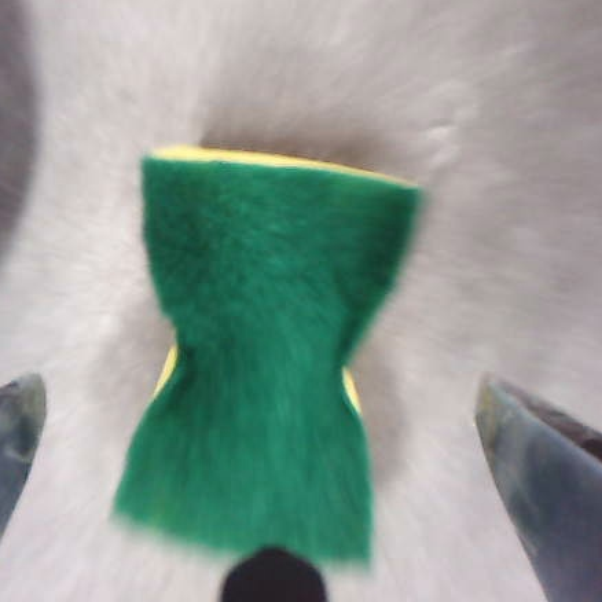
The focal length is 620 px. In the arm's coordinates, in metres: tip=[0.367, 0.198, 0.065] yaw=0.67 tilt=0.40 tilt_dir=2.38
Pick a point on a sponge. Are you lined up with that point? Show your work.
Sponge: at (261, 353)
Going straight down, the gripper lands at: (266, 379)
Error right in the image ≈ -0.001 m
Error up in the image ≈ 0.006 m
Image right, in the arm's axes = (cos(yaw), sin(yaw)) = (cos(0.67), sin(0.67)) = (0.784, 0.621)
Image up, in the arm's axes = (-sin(yaw), cos(yaw)) = (-0.621, 0.784)
Move = error right × image right + error up × image up = -0.001 × (0.784, 0.621) + 0.006 × (-0.621, 0.784) = (-0.005, 0.004) m
Goal = tip + move = (0.367, 0.198) + (-0.005, 0.004) = (0.362, 0.202) m
Length of the move = √((-0.005)² + 0.004²) = 0.006 m
Lined up (within 0.02 m)? 0.006 < 0.02, so yes
